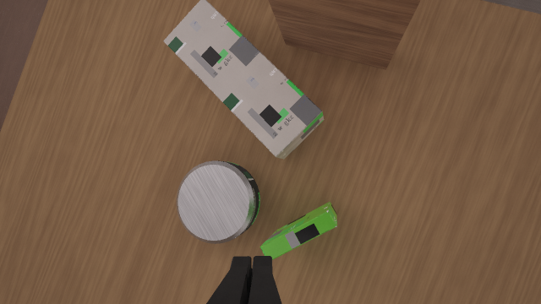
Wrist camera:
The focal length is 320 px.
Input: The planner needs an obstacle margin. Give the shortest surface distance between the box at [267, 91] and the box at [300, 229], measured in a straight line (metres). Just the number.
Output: 0.063
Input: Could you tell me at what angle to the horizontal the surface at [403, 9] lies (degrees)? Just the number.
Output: 90
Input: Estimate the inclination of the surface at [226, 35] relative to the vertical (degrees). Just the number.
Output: 90
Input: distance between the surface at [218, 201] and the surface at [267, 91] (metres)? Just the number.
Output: 0.120
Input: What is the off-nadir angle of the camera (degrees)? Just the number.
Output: 12
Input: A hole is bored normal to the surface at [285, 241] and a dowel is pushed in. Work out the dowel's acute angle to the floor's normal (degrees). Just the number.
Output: 1
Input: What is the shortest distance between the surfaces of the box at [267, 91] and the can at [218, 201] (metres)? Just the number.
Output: 0.038
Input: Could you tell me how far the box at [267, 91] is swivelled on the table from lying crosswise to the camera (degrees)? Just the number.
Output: 46
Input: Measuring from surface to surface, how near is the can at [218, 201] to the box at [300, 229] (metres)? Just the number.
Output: 0.026
